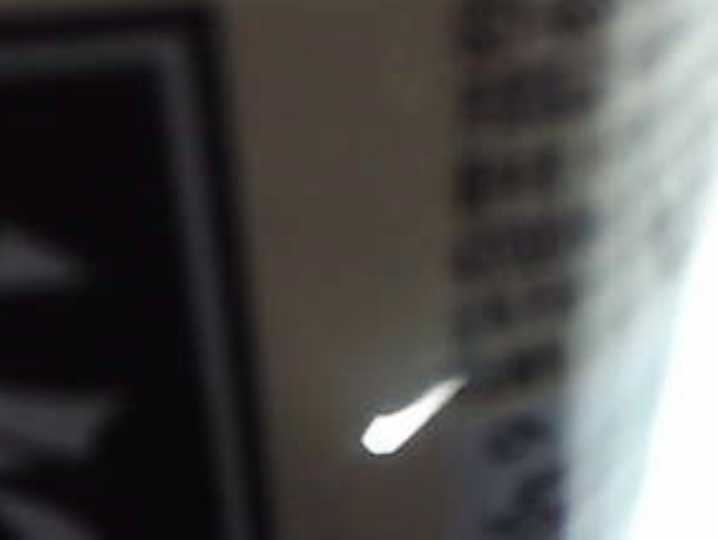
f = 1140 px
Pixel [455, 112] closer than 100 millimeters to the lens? yes
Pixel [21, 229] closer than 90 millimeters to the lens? yes
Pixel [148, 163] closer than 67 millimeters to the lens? yes
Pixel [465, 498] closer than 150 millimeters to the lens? yes
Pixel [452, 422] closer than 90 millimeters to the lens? yes
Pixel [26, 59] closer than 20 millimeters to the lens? no
